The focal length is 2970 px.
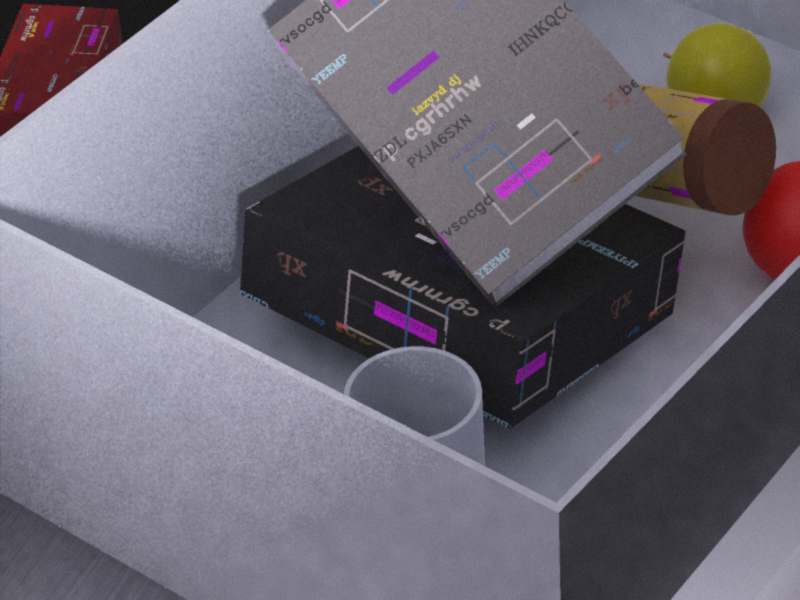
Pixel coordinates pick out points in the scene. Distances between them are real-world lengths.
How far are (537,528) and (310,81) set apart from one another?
387mm

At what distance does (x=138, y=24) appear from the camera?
2.343 m

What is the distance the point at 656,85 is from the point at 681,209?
12.4 centimetres

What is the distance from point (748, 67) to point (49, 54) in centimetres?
43.8

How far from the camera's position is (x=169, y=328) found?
146.8 centimetres

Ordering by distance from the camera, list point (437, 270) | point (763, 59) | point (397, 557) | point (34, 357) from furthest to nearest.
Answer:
point (763, 59) > point (437, 270) > point (34, 357) > point (397, 557)

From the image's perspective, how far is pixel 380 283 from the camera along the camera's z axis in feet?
5.463

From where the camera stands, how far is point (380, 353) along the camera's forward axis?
5.307 ft

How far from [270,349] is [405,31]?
0.721 feet

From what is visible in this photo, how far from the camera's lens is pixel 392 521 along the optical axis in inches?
56.70

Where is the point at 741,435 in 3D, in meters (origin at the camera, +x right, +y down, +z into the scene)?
(0.171, 0.068, 1.488)

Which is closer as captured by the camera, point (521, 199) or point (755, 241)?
point (521, 199)

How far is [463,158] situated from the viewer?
1.633m

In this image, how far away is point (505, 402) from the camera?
164.1cm

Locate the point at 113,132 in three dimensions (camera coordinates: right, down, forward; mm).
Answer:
(-158, -93, 1642)

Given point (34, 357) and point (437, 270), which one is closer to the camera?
point (34, 357)

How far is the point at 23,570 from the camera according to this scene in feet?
5.374
